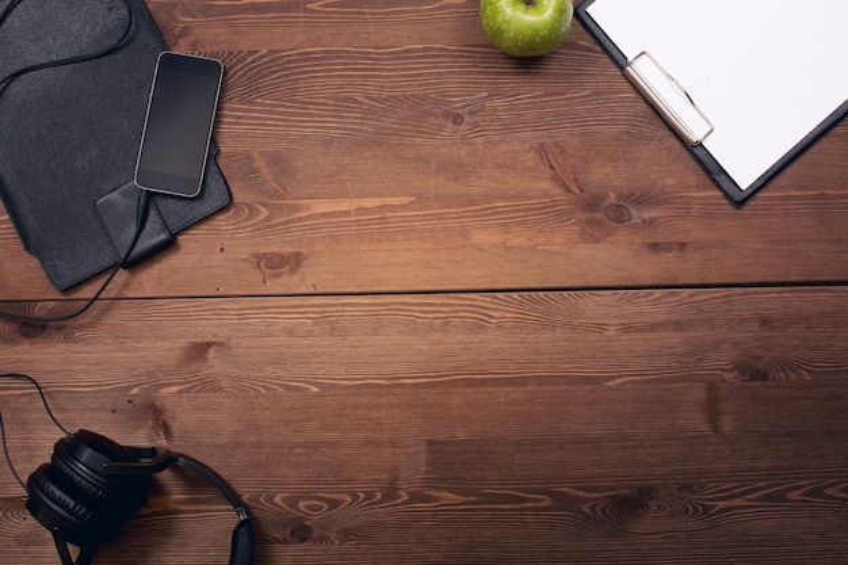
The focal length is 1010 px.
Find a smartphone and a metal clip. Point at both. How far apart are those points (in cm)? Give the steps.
Smartphone: at (179, 123), depth ≈ 89.1 cm
Metal clip: at (668, 98), depth ≈ 88.1 cm
Difference across the image ≈ 42.9 cm
Depth difference = 89.1 - 88.1 = 1.0 cm
Straight-line distance = √(difference across the image² + depth difference²) = √(42.9² + 1.0²) = 42.9 cm
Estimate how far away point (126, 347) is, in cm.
90.5
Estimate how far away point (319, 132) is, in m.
0.91
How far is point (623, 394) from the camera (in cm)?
89.4
